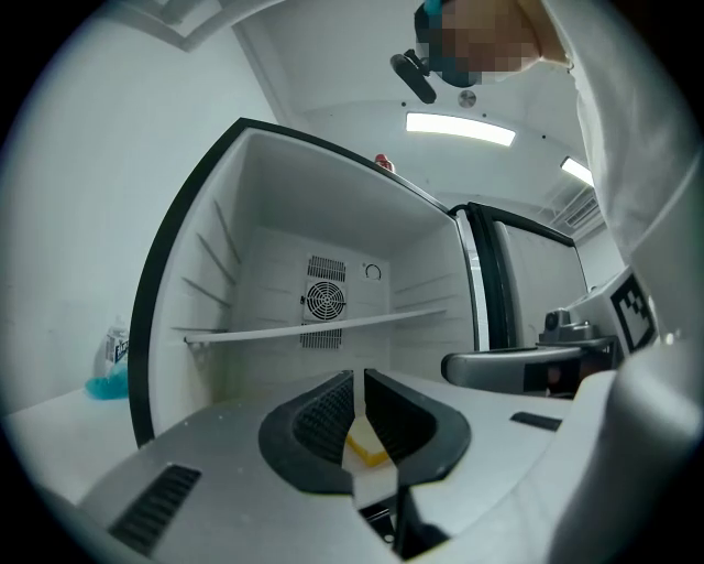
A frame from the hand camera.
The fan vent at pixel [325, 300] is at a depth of 32.8 centimeters.
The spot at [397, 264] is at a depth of 40.5 centimeters.
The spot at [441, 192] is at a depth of 216.5 centimeters.
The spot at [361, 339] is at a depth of 35.0 centimeters.
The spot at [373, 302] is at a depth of 38.3 centimeters.
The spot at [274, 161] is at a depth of 17.7 centimeters.
